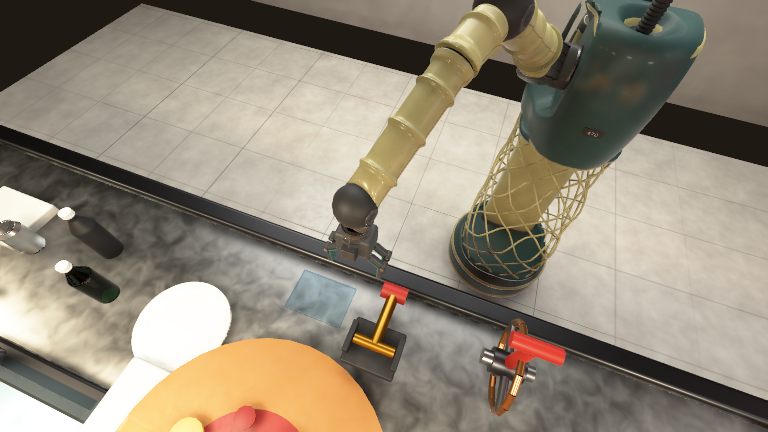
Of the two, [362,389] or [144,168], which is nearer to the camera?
[362,389]

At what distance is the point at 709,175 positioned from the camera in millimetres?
2690

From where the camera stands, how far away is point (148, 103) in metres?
2.882

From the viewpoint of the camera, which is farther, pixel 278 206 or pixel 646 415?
pixel 278 206

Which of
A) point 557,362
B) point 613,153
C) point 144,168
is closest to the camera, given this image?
point 557,362

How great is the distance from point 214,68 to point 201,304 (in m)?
2.856

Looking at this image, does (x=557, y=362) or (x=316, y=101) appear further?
(x=316, y=101)

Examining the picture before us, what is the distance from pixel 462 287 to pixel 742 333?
1611mm

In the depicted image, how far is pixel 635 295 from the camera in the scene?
2.117 metres

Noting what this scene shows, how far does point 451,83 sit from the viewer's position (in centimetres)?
62.3

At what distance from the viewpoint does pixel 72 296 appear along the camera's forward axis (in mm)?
1041

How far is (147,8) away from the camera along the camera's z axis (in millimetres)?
3694

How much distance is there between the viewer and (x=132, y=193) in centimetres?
125.4

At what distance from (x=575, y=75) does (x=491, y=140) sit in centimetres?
179.6

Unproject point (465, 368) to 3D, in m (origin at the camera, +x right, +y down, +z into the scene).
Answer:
(0.227, 0.424, 0.974)

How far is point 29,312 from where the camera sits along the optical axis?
101.0 centimetres

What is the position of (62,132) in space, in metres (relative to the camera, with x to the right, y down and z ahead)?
(-2.445, -0.635, 2.665)

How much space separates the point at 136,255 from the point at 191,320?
32.1cm

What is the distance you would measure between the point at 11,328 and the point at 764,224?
399.7cm

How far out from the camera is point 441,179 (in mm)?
2559

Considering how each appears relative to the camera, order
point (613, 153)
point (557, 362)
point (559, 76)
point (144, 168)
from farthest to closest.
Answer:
point (144, 168) → point (613, 153) → point (559, 76) → point (557, 362)

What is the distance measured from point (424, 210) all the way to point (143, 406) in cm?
185.0

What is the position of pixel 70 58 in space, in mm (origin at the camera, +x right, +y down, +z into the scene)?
(-2837, -1425, 3170)
